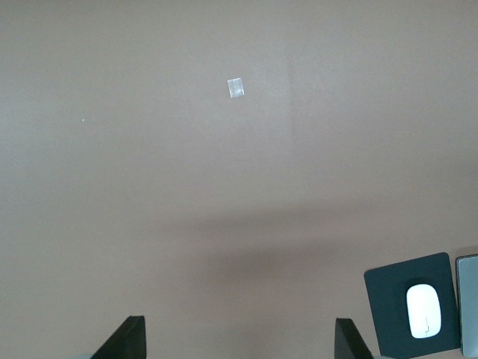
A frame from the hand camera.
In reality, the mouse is 6 cm wide.
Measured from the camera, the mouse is 60 cm away.
